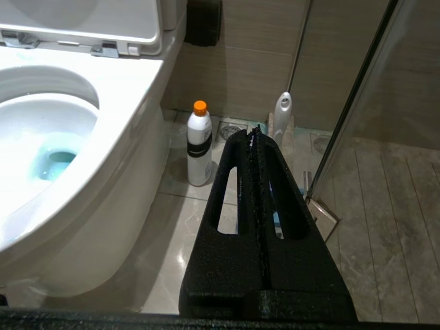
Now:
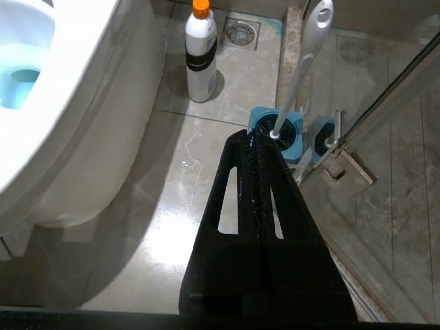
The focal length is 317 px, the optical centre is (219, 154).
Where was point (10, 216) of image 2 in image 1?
[47, 248]
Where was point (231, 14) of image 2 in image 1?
[223, 119]
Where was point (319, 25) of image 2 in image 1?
[283, 109]
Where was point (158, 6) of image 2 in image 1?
[166, 113]
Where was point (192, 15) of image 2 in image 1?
[193, 114]
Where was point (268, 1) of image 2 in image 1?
[252, 109]
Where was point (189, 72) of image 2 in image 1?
[189, 159]
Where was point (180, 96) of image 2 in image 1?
[181, 181]
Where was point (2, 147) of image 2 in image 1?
[56, 187]
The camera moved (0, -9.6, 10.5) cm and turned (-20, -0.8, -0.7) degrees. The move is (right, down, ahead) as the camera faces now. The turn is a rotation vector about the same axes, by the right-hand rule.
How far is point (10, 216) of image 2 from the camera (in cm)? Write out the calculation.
In image 1: (47, 248)
Lens distortion: small
Without the rotation = (47, 248) rotated by (20, 0.8, 0.7) degrees = (59, 132)
Shift in y = 132 - 216 = -84 px
Pixels from centre = 132 - 154 = -22 px
Depth = (focal length × move down - pixels from centre × move ahead) / shift = (317 × (-9.6) - (-22) × 10.5) / (-84) = (-3043.2 - (-231)) / (-84) = -2812.2 / (-84) = 33.5 cm
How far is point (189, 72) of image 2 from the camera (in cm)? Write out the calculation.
In image 1: (189, 159)
Lens distortion: small
Without the rotation = (189, 159) rotated by (20, 0.8, 0.7) degrees = (193, 44)
Shift in y = 44 - 72 = -28 px
Pixels from centre = 44 - 154 = -110 px
Depth = (focal length × move down - pixels from centre × move ahead) / shift = (317 × (-9.6) - (-110) × 10.5) / (-28) = (-3043.2 - (-1155)) / (-28) = -1888.2 / (-28) = 67.4 cm
